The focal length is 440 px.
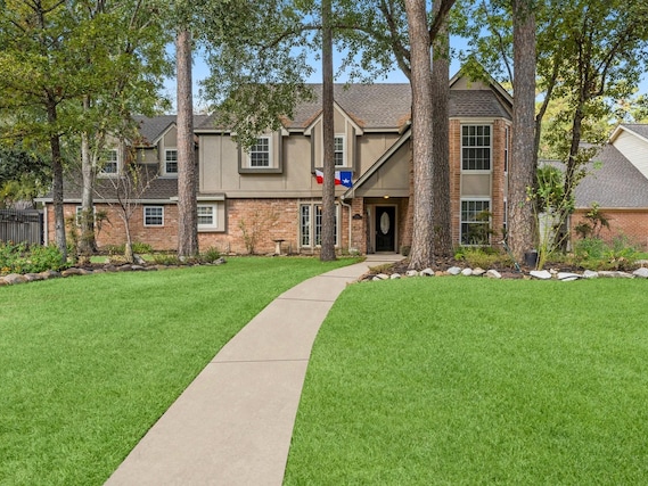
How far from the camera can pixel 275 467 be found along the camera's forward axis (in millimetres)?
2526

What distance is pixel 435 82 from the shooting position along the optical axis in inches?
503

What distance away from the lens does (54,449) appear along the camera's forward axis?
2693 millimetres

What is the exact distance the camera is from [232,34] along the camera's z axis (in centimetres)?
1067

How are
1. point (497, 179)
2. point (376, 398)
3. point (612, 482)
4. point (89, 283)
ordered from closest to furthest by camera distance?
point (612, 482) < point (376, 398) < point (89, 283) < point (497, 179)

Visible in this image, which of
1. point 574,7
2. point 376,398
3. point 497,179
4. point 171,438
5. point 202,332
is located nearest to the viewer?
point 171,438

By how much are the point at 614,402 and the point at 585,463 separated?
3.25ft

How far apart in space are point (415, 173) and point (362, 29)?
5906mm

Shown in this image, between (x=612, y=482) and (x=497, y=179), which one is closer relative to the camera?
(x=612, y=482)

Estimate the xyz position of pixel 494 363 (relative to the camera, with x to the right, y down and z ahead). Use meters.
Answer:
(1.55, 1.10, 4.08)

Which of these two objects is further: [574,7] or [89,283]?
[574,7]

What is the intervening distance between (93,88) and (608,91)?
1656 cm

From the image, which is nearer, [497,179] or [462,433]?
[462,433]

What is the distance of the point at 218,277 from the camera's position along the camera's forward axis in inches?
370

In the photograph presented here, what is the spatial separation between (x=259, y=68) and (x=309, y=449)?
13433 mm

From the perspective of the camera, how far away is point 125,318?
229 inches

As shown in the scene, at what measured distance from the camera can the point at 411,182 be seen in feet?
53.2

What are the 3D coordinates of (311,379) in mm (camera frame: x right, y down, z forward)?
(-108, 1169, 3799)

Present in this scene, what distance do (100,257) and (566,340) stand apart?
15135mm

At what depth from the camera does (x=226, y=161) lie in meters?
19.6

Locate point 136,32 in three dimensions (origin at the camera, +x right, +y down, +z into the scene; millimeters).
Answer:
(-4822, -5405, 11295)

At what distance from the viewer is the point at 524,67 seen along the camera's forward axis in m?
9.82

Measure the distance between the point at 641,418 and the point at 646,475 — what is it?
2.47ft
